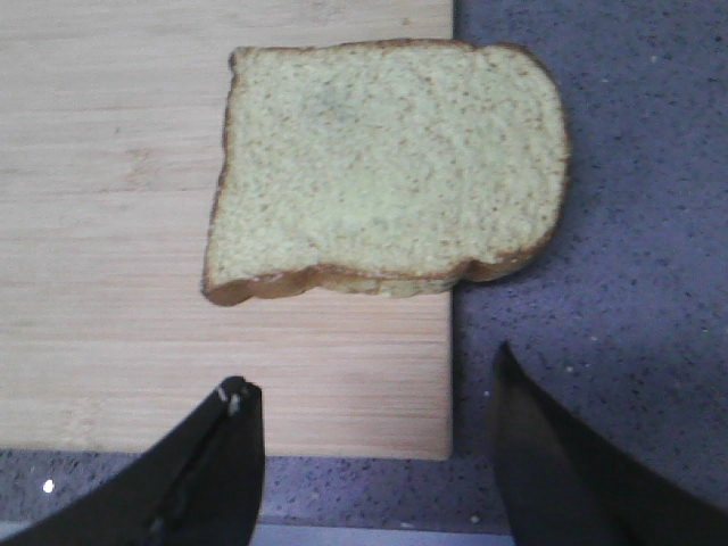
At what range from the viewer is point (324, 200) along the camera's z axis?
22.4cm

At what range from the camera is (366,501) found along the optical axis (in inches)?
8.23

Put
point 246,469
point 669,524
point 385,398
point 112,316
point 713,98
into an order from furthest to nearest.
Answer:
1. point 713,98
2. point 112,316
3. point 385,398
4. point 246,469
5. point 669,524

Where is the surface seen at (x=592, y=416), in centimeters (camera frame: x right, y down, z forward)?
(8.7, 5.9, 21.1)

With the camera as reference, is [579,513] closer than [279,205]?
Yes

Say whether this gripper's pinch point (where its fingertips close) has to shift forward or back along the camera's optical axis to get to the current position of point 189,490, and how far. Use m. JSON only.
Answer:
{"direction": "back", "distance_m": 0.040}

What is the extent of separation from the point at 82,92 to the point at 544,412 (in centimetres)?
27.6

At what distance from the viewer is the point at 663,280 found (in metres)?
0.227

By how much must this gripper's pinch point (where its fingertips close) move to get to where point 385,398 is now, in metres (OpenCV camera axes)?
(0.006, 0.020, 0.092)

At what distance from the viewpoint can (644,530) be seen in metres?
0.061

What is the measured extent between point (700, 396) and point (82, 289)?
249 millimetres

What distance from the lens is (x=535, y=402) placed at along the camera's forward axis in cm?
9.6

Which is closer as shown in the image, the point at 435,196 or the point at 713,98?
the point at 435,196

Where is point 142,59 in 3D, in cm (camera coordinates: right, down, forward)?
(-11.0, -10.1, 28.5)

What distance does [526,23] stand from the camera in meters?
0.285

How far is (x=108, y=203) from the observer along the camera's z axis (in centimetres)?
25.6

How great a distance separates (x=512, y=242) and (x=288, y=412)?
0.105 m

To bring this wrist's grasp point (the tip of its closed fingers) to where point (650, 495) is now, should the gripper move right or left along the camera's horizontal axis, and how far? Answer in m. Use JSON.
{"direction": "right", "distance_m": 0.033}

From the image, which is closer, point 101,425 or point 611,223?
point 101,425

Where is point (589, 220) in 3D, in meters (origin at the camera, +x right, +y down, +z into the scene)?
(0.098, -0.017, 0.241)

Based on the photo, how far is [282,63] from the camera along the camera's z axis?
0.252 meters

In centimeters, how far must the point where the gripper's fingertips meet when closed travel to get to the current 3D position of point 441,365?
9.8

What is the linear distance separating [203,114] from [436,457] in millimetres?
187

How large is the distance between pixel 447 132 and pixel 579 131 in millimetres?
73

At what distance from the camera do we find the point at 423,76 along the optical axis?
0.780 feet

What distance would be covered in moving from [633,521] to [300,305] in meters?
0.173

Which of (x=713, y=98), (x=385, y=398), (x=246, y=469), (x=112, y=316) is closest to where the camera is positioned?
(x=246, y=469)
